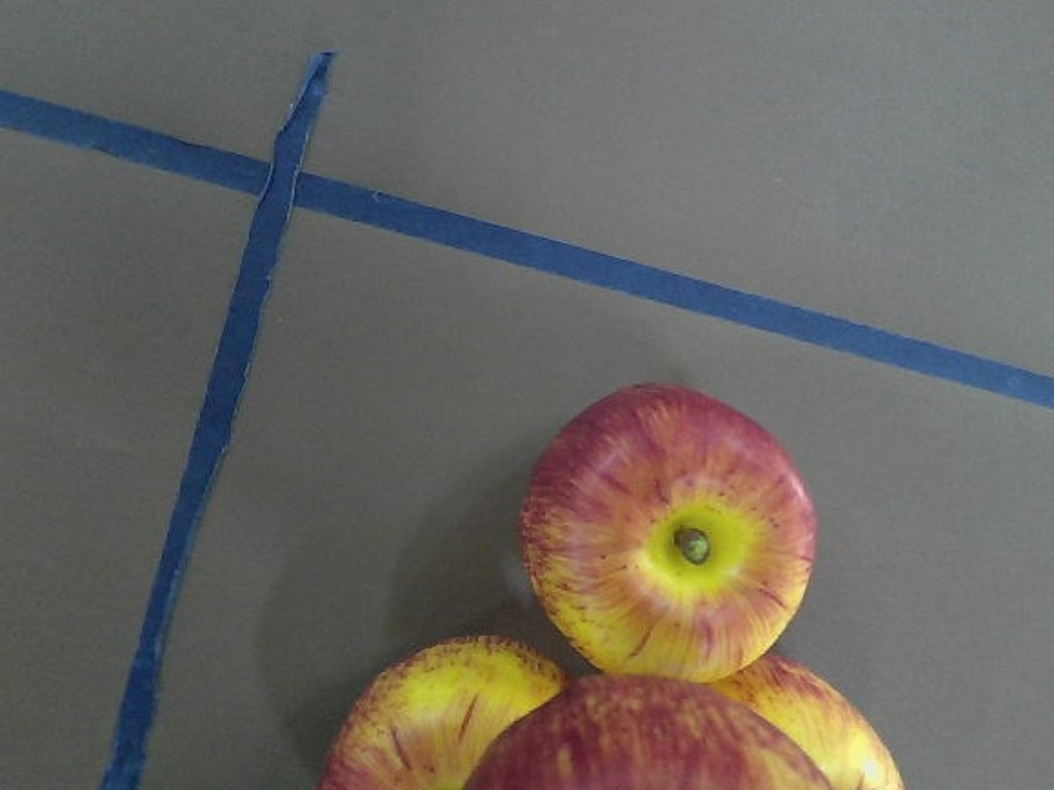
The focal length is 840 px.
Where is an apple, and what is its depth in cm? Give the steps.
Position in the image: (667, 518)
Opposite edges: (522, 516), (813, 546)
Apparent size = √((813 − 522)² + (546 − 516)²) = 293 px
Physical size ≈ 7.0 cm
Depth = focal length × physical size / apparent size = 840 × 7.0 / 293 = 20.1 cm
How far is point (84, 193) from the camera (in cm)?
22.9
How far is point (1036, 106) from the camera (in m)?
0.272
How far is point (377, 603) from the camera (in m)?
0.238
